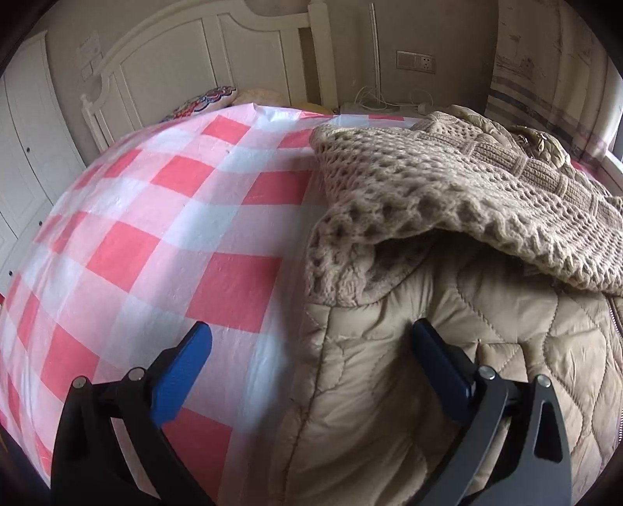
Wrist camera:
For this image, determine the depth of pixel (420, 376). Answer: The camera is 101 millimeters from pixel (420, 376).
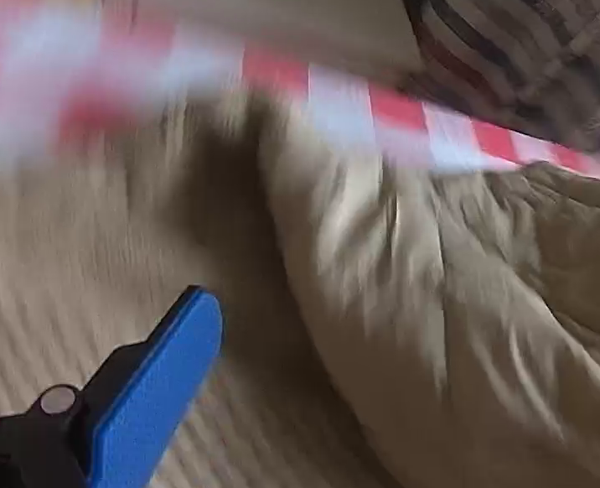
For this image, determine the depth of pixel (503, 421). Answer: The camera is 203 millimeters from pixel (503, 421).
